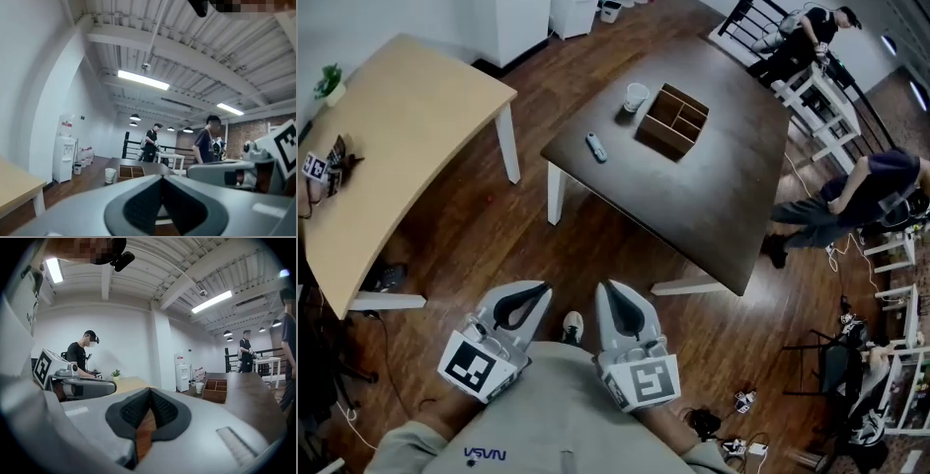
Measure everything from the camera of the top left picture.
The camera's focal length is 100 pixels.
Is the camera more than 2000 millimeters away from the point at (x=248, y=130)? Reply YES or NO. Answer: YES.
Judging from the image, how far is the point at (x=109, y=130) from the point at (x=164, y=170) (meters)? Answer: About 4.112 meters.
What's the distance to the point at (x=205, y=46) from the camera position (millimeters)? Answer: About 1578 millimeters.
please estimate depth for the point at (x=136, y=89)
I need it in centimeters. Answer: About 339.3 centimeters.
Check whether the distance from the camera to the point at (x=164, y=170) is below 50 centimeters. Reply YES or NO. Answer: NO.
